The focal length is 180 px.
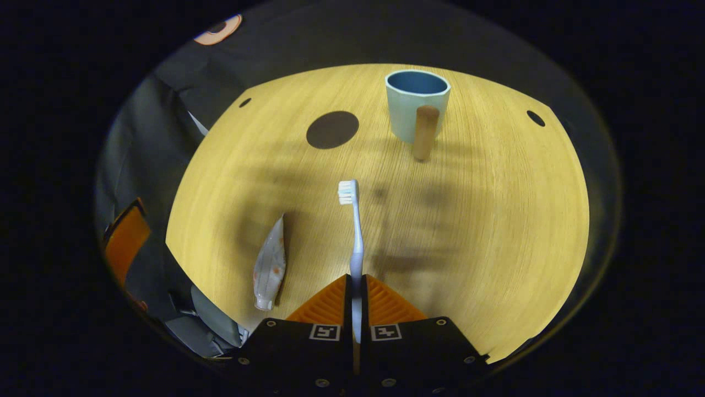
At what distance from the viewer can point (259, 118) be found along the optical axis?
34.2 centimetres

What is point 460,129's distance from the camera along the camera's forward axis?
215 mm

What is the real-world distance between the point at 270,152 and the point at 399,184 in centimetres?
23.6

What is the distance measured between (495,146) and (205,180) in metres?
0.602

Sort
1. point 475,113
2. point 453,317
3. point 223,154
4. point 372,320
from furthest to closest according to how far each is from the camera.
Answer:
point 223,154 > point 475,113 > point 453,317 > point 372,320

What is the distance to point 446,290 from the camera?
15.8 centimetres

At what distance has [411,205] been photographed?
0.661 feet

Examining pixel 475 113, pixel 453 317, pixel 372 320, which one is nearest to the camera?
pixel 372 320

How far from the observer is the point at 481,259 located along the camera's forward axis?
159 millimetres

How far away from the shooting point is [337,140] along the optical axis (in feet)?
0.851

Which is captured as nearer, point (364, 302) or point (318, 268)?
point (364, 302)

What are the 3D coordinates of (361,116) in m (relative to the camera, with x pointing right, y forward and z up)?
(0.013, 0.266, 0.166)

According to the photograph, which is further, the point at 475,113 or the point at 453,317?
the point at 475,113

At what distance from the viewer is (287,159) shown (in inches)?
10.69

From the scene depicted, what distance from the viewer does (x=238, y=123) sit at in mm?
366

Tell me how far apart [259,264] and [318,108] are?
32.2 cm

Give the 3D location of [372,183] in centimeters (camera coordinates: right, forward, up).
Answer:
(2.3, 22.3, 2.9)

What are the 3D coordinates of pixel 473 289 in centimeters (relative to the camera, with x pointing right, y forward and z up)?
(14.3, 14.9, -11.6)

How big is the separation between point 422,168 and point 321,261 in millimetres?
184

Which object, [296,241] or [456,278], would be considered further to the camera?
[296,241]

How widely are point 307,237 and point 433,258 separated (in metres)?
0.156

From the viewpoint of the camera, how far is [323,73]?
34.8cm

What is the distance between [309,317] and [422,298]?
141 mm
